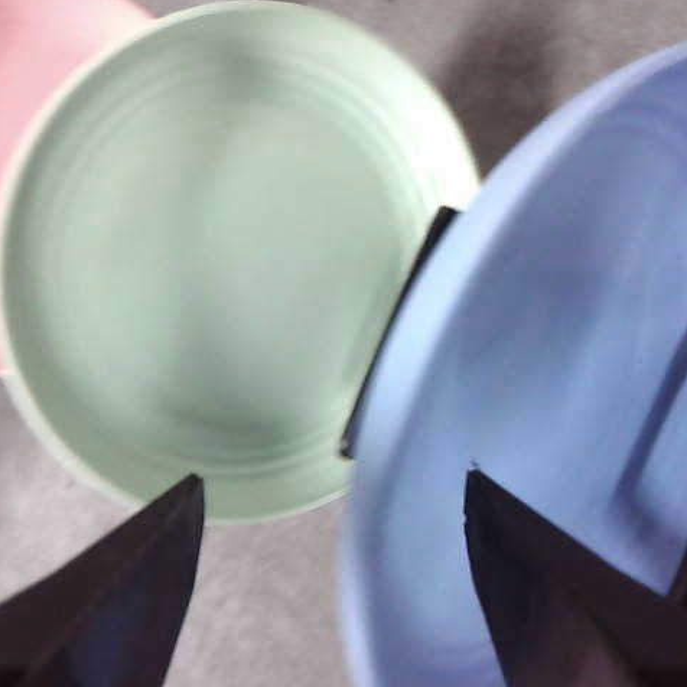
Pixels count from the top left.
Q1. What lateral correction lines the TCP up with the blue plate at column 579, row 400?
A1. Just about 7.7 centimetres to the right.

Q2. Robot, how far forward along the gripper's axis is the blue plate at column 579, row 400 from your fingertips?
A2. Still 7.9 centimetres.

